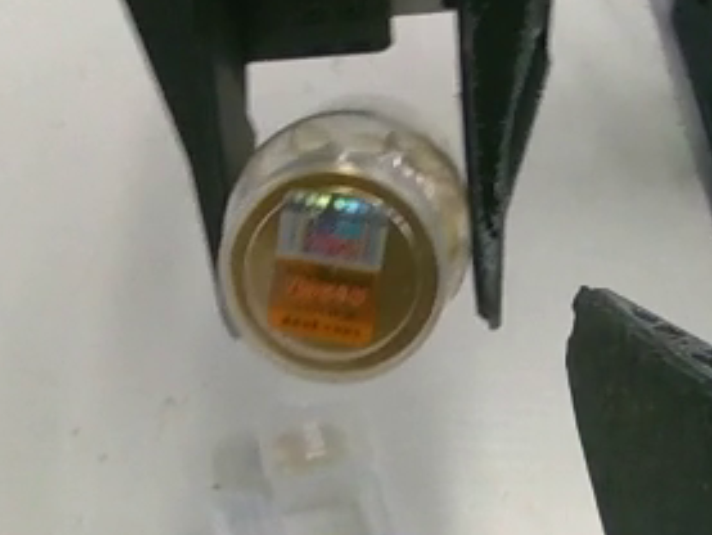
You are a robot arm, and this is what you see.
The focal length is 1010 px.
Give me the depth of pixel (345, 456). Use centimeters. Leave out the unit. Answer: 39.8
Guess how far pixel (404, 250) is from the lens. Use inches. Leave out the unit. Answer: 6.9
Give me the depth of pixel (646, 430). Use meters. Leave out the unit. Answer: 0.123
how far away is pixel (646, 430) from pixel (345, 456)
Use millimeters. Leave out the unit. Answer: 283
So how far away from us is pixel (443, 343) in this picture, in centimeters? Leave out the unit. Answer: 42.7
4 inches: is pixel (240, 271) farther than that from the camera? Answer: Yes
